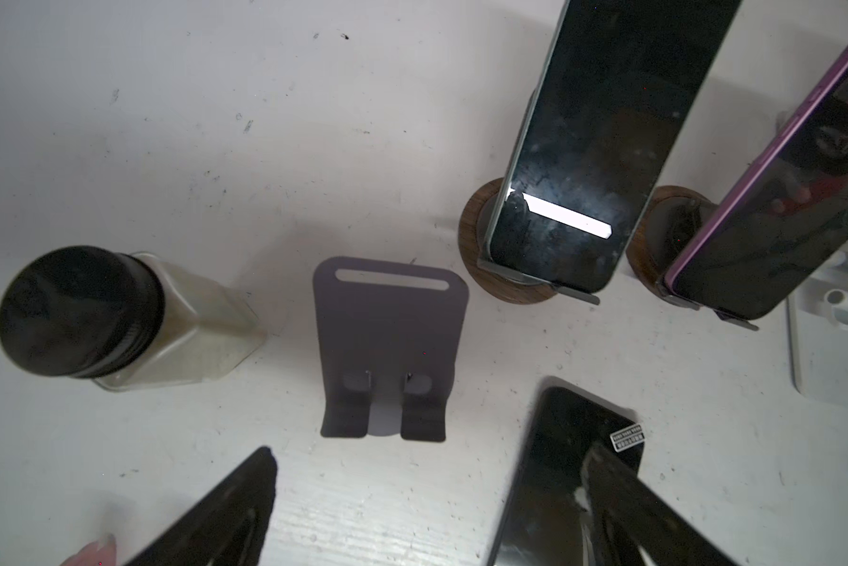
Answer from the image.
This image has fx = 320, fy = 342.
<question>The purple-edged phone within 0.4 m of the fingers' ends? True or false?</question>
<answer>true</answer>
